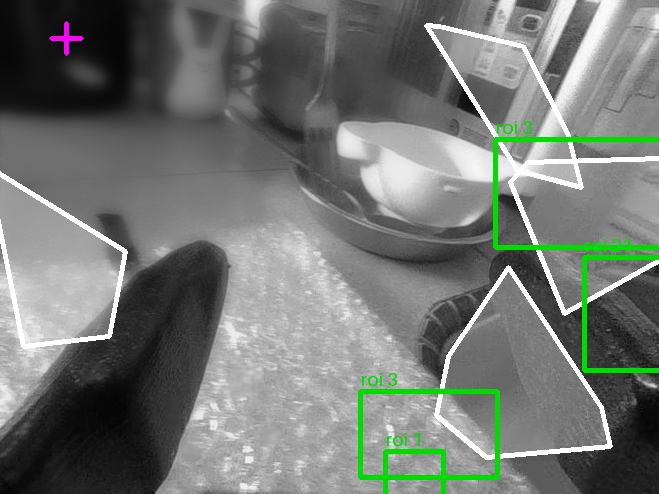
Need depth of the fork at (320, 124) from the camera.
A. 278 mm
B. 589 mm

A. 278 mm

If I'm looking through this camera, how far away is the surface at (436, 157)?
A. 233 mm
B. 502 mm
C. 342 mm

C. 342 mm

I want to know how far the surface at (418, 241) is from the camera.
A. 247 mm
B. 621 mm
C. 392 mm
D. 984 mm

A. 247 mm

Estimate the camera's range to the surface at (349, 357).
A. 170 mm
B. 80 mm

A. 170 mm

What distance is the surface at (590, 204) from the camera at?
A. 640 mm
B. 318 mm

B. 318 mm

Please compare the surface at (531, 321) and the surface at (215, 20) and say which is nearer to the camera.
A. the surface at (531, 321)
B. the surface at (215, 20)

A. the surface at (531, 321)

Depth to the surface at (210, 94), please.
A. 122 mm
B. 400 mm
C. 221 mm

B. 400 mm

